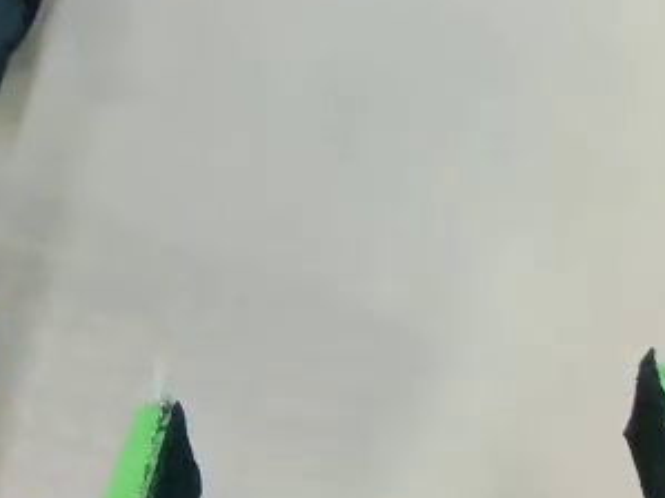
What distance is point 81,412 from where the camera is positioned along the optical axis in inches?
12.09

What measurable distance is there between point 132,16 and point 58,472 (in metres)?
0.19

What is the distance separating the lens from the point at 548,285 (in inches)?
11.81

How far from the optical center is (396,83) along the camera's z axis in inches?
11.65

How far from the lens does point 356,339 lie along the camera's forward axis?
0.993 feet

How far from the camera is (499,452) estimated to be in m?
0.30

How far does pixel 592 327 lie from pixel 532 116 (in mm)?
84

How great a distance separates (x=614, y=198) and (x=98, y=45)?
20.8 cm

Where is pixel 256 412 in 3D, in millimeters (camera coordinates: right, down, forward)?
(-28, 63, 305)

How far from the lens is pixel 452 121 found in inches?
11.68

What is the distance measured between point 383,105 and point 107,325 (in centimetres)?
13.5

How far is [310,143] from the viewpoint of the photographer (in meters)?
0.30

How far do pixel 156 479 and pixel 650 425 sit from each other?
3.09 inches

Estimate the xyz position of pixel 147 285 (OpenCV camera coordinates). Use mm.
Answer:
(-70, 15, 303)

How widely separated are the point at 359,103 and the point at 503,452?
14.5 cm

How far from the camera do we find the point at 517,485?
0.30 meters

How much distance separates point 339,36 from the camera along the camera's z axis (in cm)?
29.5

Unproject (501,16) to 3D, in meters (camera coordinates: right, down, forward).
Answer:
(0.066, -0.087, 0.294)
